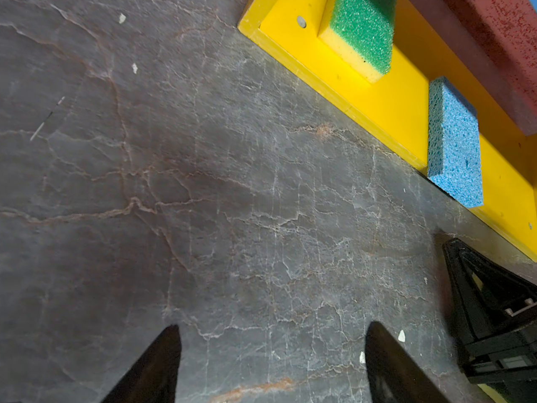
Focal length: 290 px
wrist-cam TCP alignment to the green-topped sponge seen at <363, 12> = 8.2 cm right and 9.6 cm up.
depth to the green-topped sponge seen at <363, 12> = 24.8 cm.
